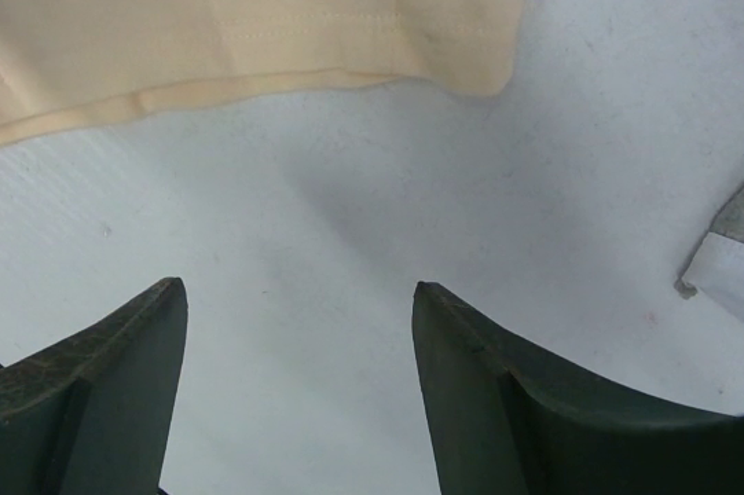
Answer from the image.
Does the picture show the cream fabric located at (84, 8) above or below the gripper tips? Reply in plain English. In the picture, the cream fabric located at (84, 8) is above the gripper tips.
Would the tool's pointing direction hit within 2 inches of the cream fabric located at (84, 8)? Nope.
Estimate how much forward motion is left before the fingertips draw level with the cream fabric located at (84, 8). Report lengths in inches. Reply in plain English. In the gripper's forward direction, the gap from the tips to the cream fabric located at (84, 8) measures 3.5 inches.
